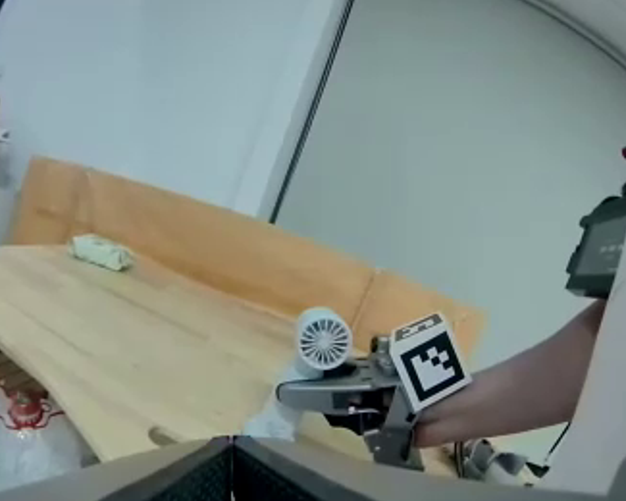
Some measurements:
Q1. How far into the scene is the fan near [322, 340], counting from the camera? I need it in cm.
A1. 29.7 cm

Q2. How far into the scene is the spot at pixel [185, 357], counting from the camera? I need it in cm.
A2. 42.6 cm

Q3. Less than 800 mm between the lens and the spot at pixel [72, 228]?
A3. no

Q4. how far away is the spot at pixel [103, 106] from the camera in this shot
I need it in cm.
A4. 106.0 cm

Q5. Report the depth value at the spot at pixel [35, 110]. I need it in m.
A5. 1.075 m

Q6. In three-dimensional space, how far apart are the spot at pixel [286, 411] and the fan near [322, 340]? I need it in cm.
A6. 9.3 cm

